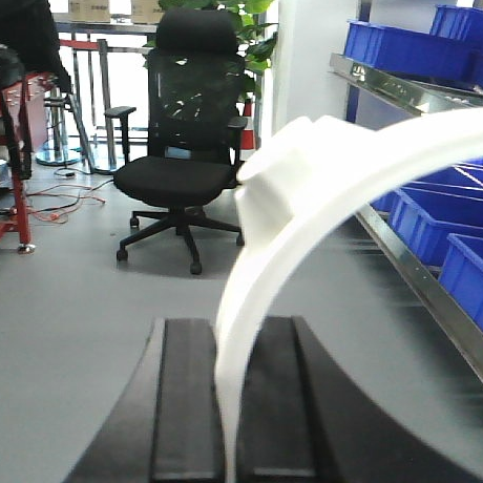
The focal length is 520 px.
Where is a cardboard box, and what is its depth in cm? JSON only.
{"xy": [86, 7], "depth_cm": 305.5}
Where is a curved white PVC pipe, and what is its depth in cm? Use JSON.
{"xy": [322, 168], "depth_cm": 9.1}
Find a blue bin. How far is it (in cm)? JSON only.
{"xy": [424, 215], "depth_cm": 168.3}
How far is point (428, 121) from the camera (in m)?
0.09
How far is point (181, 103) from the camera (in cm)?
241.6
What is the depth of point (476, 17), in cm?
220.6
